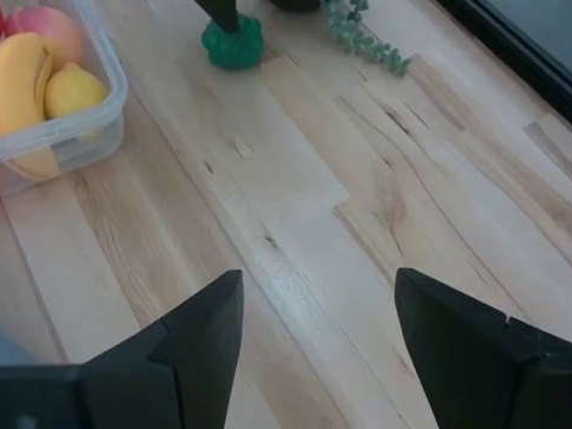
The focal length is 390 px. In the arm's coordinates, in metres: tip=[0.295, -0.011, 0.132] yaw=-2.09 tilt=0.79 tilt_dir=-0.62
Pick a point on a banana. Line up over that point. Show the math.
Banana: pixel (18, 67)
Where the gripper would land: (275, 343)
Offset right in the picture ≈ -0.171 m
Offset up in the picture ≈ 0.158 m
Picture right, in the arm's axes = (cos(yaw), sin(yaw)) = (cos(-2.09), sin(-2.09)) = (-0.496, -0.868)
Picture up, in the arm's axes = (-sin(yaw), cos(yaw)) = (0.868, -0.496)
Move = offset right × picture right + offset up × picture up = -0.171 × (-0.496, -0.868) + 0.158 × (0.868, -0.496) = (0.222, 0.070) m
Target = tip + move = (0.295, -0.011) + (0.222, 0.070) = (0.517, 0.059) m
Distance to move = √(0.222² + 0.070²) = 0.233 m
Lined up already (within 0.02 m)? 0.233 ≥ 0.02, so no
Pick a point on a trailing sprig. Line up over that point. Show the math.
Trailing sprig: pixel (375, 51)
Where the gripper would land: (275, 343)
Offset right in the picture ≈ 0.090 m
Offset up in the picture ≈ 0.258 m
Picture right, in the arm's axes = (cos(yaw), sin(yaw)) = (cos(-2.09), sin(-2.09)) = (-0.496, -0.868)
Picture up, in the arm's axes = (-sin(yaw), cos(yaw)) = (0.868, -0.496)
Move = offset right × picture right + offset up × picture up = 0.090 × (-0.496, -0.868) + 0.258 × (0.868, -0.496) = (0.179, -0.206) m
Target = tip + move = (0.295, -0.011) + (0.179, -0.206) = (0.474, -0.217) m
Distance to move = √(0.179² + (-0.206)²) = 0.273 m
Lined up already (within 0.02 m)? 0.273 ≥ 0.02, so no
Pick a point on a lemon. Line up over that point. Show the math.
Lemon: pixel (76, 91)
Where the gripper would land: (275, 343)
Offset right in the picture ≈ -0.143 m
Offset up in the picture ≈ 0.159 m
Picture right, in the arm's axes = (cos(yaw), sin(yaw)) = (cos(-2.09), sin(-2.09)) = (-0.496, -0.868)
Picture up, in the arm's axes = (-sin(yaw), cos(yaw)) = (0.868, -0.496)
Move = offset right × picture right + offset up × picture up = -0.143 × (-0.496, -0.868) + 0.159 × (0.868, -0.496) = (0.209, 0.045) m
Target = tip + move = (0.295, -0.011) + (0.209, 0.045) = (0.504, 0.034) m
Distance to move = √(0.209² + 0.045²) = 0.214 m
Lined up already (within 0.02 m)? 0.214 ≥ 0.02, so no
